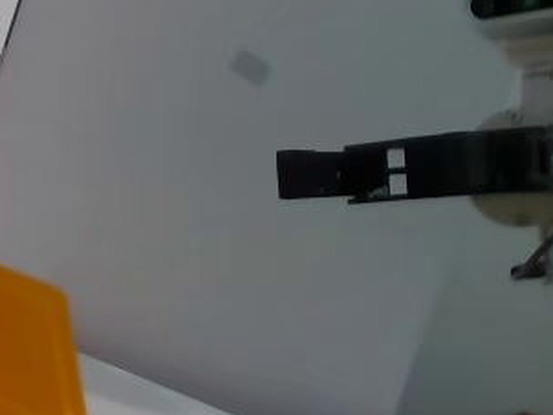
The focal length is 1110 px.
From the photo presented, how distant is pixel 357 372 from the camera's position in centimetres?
89.1

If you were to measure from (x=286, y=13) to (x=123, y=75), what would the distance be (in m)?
0.142

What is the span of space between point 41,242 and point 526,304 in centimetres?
205.6

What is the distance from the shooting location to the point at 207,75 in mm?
896

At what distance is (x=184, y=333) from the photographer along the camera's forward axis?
2.971ft

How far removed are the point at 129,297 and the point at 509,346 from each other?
204.3 centimetres

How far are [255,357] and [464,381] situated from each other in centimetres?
202.2

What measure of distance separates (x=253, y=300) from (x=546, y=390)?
206.6cm

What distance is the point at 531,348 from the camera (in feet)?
9.186

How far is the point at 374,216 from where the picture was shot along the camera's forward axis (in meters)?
0.883

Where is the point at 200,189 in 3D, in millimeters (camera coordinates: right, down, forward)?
(-61, -15, 900)

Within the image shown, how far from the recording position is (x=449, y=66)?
34.40 inches

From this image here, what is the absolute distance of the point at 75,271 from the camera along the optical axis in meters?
0.916

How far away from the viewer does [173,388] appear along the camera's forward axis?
908 mm

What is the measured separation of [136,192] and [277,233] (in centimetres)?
12.0

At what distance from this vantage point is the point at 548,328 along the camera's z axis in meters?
2.790

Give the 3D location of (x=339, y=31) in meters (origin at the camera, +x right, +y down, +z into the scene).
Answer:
(0.050, -0.139, 0.881)

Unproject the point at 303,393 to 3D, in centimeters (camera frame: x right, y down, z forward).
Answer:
(2.1, 15.0, 89.6)
